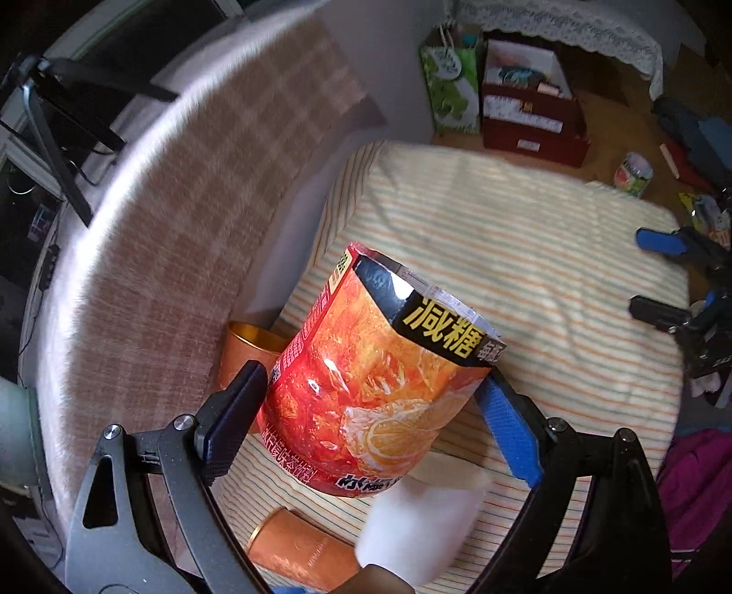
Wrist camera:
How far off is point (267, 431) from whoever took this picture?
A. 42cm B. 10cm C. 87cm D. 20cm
B
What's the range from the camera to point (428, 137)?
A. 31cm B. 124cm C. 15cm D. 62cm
D
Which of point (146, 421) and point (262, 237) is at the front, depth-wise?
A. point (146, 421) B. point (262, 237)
A
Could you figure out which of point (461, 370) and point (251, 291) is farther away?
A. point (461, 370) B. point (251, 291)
B
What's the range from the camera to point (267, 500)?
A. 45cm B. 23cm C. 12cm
B
